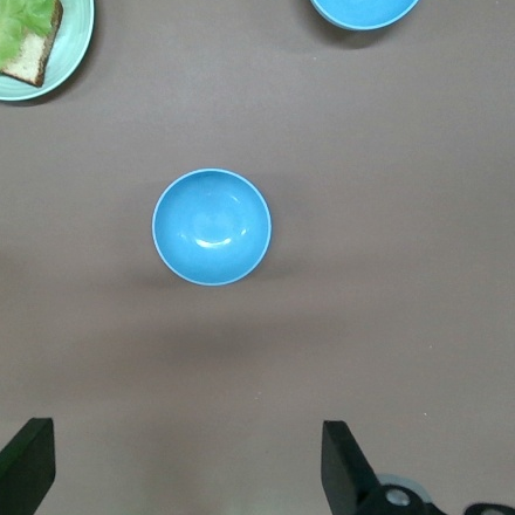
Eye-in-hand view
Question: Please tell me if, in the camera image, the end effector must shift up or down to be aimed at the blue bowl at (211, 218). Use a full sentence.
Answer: As shown by the wrist cam, the gripper reaches the blue bowl at (211, 218) in aim by moving up.

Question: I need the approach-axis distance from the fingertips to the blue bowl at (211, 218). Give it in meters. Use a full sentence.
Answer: The approach-axis offset between the TCP and the blue bowl at (211, 218) is 0.391 m.

